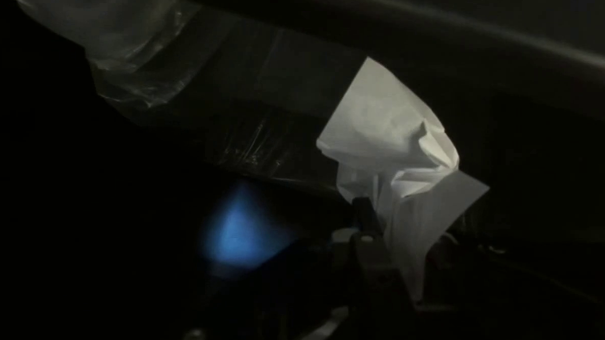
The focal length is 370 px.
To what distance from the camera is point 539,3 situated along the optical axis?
0.237 ft

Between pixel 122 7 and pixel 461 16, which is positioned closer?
pixel 461 16

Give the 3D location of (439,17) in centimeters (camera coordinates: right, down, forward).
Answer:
(2.7, -3.0, 7.2)

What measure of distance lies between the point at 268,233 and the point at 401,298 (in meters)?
0.434

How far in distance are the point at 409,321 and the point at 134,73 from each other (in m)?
0.206

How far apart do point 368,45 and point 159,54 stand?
17.2 cm

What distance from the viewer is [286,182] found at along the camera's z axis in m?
0.489

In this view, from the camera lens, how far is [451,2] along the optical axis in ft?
0.236

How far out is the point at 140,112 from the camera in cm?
26.1

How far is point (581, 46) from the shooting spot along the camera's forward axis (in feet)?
0.236

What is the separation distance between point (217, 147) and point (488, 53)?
380 mm

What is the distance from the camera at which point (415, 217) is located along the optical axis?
142 millimetres

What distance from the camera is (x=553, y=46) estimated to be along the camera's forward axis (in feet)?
0.237

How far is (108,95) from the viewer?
238 mm

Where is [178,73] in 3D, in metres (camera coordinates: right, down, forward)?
(-0.079, -0.062, 0.241)

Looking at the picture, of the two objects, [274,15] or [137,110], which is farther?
[137,110]

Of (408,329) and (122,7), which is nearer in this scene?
(408,329)
